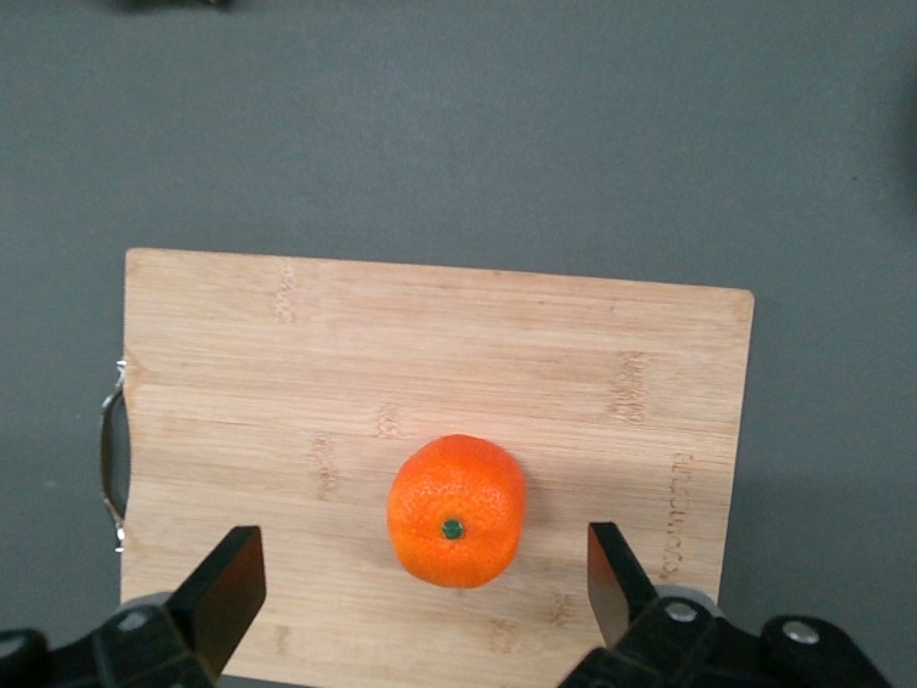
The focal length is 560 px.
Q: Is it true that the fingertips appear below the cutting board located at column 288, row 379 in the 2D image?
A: Yes.
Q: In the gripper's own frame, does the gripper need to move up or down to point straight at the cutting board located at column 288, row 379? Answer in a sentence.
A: In the tool frame, pointing straight at the cutting board located at column 288, row 379 requires the gripper to move up.
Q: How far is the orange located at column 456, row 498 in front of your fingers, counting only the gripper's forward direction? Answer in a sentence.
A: Along where the gripper points, the separation between its tips and the orange located at column 456, row 498 is 0.076m.
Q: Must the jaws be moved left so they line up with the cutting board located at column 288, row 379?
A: yes
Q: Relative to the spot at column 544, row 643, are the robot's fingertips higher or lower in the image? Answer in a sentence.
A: The robot's fingertips are higher in the image.
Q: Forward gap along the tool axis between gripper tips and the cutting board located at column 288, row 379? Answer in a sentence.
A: In the pointing direction, the distance still to close between the jaws and the cutting board located at column 288, row 379 is 0.140m.
